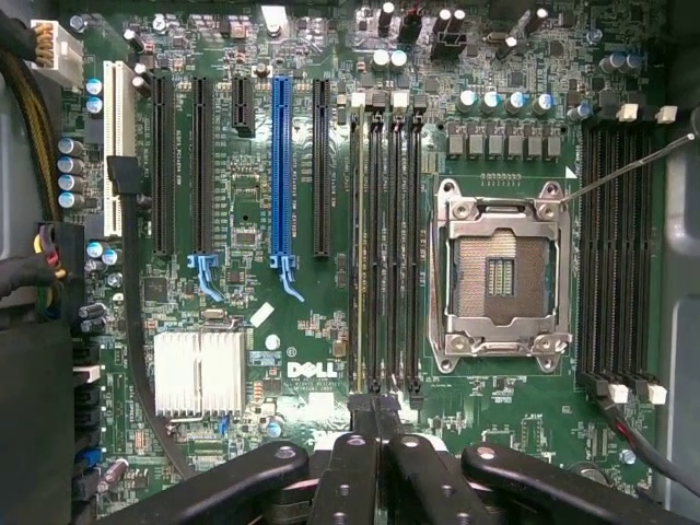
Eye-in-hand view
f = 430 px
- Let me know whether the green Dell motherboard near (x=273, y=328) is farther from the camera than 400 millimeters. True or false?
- False
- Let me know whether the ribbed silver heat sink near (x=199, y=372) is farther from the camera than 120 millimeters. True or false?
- True
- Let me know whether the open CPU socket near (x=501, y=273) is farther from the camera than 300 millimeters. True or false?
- False
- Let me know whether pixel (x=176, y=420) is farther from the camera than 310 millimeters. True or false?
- False
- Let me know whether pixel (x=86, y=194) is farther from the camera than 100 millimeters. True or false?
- True
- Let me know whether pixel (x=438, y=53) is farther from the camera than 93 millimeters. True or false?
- True
